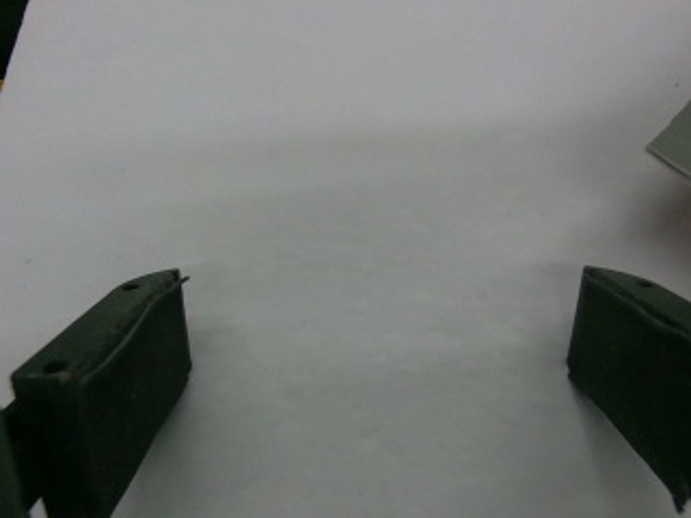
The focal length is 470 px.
point [666, 91] distance from lens	14.0 cm.
range point [292, 465] to point [279, 454]	0.3 cm.
point [229, 76] range from camera	14.3 cm.
line length point [324, 96] to point [229, 76]	3.0 cm.
camera proximity point [279, 454] vs point [324, 96]	Point [279, 454].
camera proximity point [292, 465] vs point [322, 106]	Point [292, 465].
